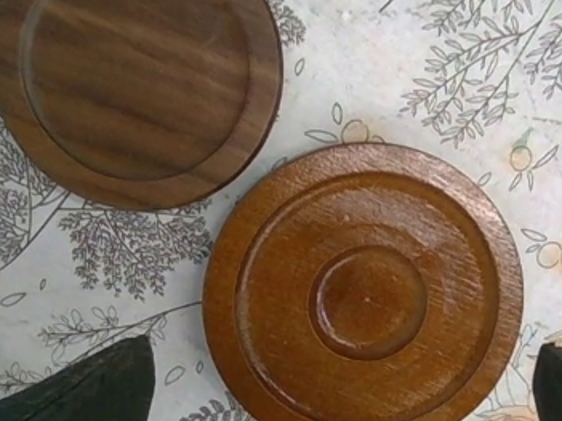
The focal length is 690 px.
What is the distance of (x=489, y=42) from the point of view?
9.14 inches

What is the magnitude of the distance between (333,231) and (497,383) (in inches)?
3.37

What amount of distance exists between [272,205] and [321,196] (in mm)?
16

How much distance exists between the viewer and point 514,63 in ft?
0.763

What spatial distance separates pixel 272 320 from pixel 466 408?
0.076 m

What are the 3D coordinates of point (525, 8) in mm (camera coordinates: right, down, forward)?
(83, -68, 231)

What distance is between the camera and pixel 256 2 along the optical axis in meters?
0.224

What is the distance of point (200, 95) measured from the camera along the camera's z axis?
0.227 metres

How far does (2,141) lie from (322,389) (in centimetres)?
13.3

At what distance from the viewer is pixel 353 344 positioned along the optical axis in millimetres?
235

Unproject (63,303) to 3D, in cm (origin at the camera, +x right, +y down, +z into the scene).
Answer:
(-7.3, 3.2, 24.0)

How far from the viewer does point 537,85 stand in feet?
0.766

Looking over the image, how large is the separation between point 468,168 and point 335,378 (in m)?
0.086

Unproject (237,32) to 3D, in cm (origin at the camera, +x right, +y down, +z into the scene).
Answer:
(-1.3, -5.5, 22.6)

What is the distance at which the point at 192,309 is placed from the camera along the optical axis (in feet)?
0.790

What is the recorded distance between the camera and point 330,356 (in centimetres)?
23.5

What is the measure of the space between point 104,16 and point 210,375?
122 mm

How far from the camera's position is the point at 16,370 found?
0.243 m
